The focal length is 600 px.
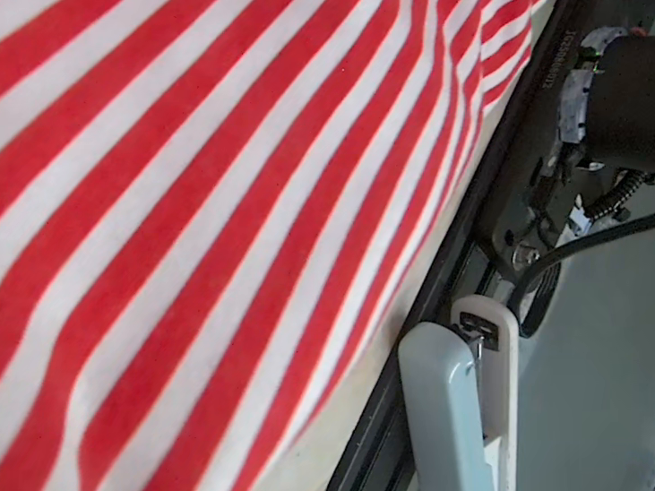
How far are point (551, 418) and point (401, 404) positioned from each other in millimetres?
186

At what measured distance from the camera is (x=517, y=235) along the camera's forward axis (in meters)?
0.356

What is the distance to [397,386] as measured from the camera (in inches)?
12.69

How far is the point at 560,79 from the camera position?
35.8 cm

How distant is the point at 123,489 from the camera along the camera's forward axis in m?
0.086

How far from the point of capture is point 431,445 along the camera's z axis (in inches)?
12.78

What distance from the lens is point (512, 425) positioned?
1.112 feet

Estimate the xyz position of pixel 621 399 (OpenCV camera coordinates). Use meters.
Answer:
(0.214, 0.109, 0.588)

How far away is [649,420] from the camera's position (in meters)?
0.661

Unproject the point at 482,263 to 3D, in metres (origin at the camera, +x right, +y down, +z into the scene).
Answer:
(0.072, 0.007, 0.351)

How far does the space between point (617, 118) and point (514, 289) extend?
0.301 ft

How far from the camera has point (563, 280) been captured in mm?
442

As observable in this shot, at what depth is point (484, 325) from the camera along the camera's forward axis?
1.074 ft

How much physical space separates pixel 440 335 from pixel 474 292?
5.2 centimetres

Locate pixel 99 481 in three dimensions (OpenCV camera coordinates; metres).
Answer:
(-0.033, 0.032, 0.085)
